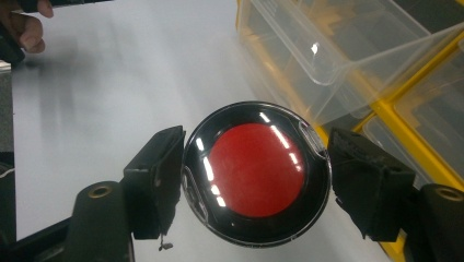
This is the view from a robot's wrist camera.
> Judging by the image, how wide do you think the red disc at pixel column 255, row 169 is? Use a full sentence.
Measured across, the red disc at pixel column 255, row 169 comes to 3.2 centimeters.
